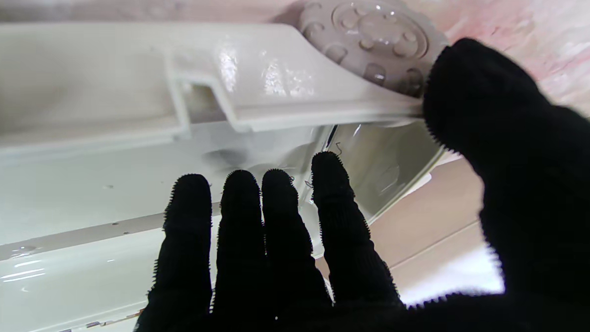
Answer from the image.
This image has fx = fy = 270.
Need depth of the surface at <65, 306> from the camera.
18.5 cm.
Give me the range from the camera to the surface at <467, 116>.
7.1 cm.
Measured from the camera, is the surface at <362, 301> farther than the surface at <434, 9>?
No.
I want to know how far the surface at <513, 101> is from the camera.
6.6 cm.
